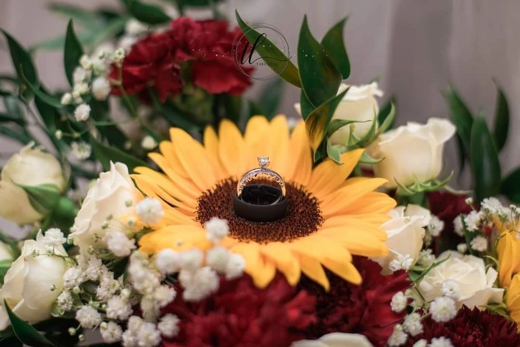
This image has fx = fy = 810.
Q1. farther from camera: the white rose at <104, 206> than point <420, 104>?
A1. No.

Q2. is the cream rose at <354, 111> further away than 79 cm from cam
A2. No.

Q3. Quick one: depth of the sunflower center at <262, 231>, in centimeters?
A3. 32 cm.

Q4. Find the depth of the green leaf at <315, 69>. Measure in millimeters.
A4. 338 mm.

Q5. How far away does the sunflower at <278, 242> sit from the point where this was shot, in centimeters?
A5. 31 cm.

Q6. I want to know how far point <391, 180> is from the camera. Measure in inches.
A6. 14 in.

